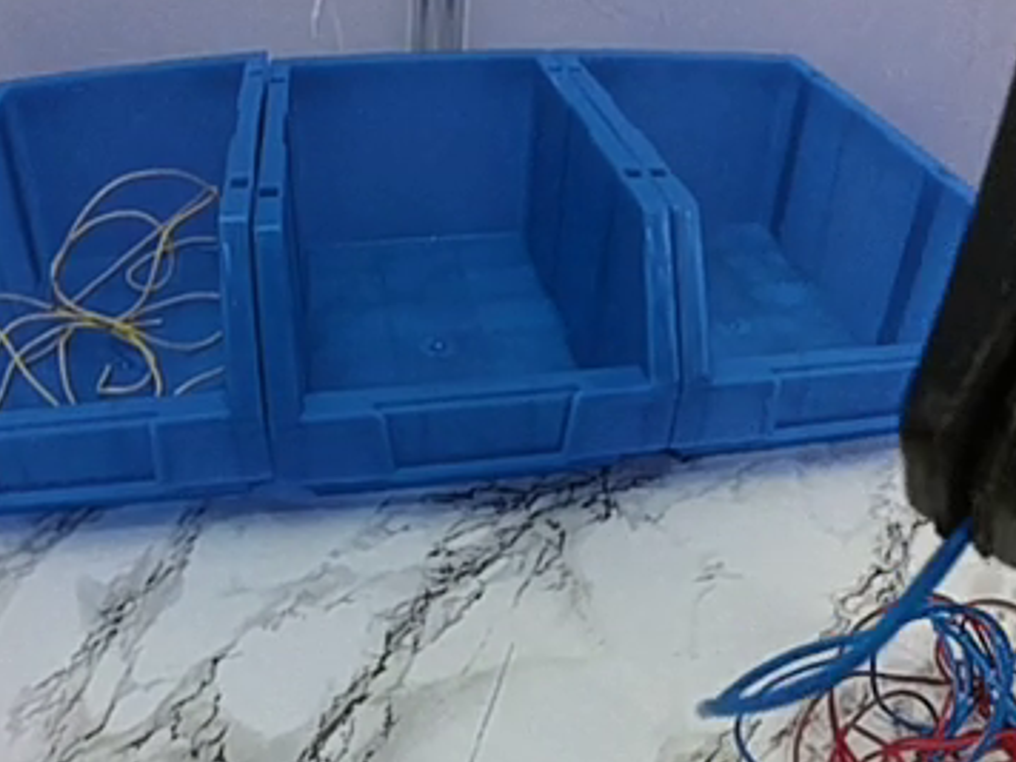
Do you know how wide the blue bin at <460, 235> is?
1. 0.416 meters
2. 0.698 meters
3. 0.148 meters
4. 0.248 meters
=> 3
